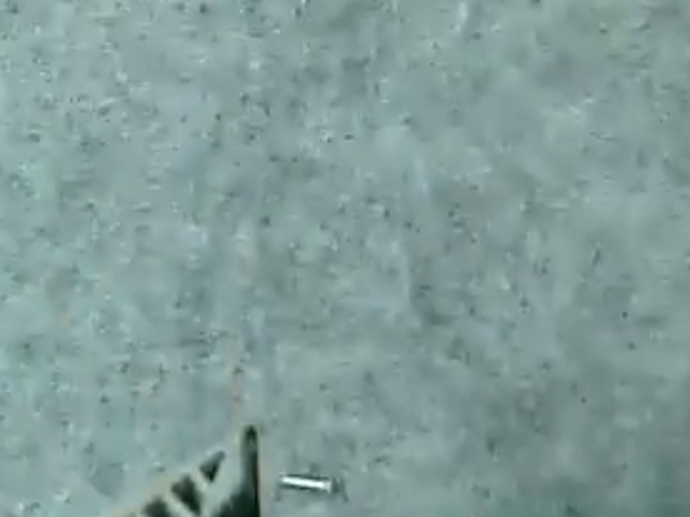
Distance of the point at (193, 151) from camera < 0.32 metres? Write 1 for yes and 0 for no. 1
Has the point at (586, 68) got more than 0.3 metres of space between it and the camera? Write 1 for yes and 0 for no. 0
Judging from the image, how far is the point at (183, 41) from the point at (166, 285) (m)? 0.052 metres
